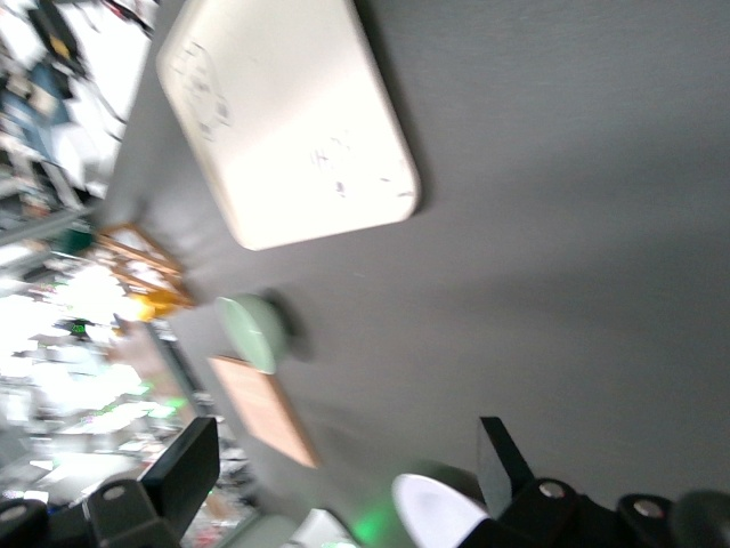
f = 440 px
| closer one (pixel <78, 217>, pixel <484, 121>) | Pixel <484, 121>. |
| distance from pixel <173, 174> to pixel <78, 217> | 86.4 cm. |
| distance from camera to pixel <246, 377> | 94.7 cm. |
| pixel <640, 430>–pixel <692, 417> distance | 4.0 cm. |
